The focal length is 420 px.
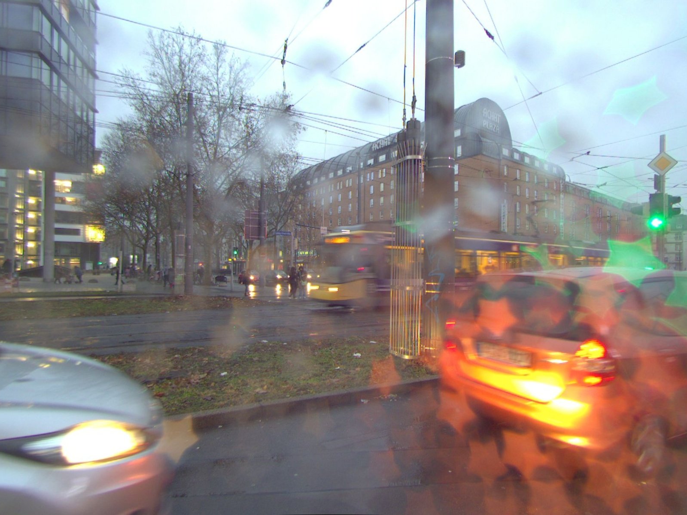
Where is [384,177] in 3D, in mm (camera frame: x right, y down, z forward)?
(604, -1124, 6249)

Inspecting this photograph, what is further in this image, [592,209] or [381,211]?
[592,209]

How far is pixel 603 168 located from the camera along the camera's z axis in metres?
10.9

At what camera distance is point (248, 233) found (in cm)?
3823

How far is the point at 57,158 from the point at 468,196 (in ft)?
182

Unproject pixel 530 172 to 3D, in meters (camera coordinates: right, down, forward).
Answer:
(34.45, -15.02, 78.78)

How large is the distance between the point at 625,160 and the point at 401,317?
817cm

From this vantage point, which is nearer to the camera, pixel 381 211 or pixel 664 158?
pixel 381 211

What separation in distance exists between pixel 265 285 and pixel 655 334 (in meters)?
36.2

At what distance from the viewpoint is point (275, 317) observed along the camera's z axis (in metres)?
12.6

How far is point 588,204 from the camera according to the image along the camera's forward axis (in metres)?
11.1

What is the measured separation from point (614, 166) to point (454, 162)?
686 cm

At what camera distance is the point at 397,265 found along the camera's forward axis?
622 centimetres

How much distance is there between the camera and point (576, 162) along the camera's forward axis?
36.5ft

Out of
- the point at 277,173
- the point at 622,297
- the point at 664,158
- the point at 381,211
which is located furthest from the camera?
the point at 277,173

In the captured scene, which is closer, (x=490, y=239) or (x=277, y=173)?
(x=490, y=239)

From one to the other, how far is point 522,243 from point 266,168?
23.7 meters

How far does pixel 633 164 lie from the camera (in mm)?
10549

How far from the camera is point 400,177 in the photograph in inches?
246

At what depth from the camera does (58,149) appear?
32635 mm

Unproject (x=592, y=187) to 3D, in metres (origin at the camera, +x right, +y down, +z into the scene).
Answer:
(6.42, -1.73, 11.09)

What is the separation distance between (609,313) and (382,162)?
388 centimetres

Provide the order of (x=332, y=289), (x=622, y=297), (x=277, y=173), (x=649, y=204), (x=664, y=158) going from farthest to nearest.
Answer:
1. (x=277, y=173)
2. (x=649, y=204)
3. (x=332, y=289)
4. (x=664, y=158)
5. (x=622, y=297)
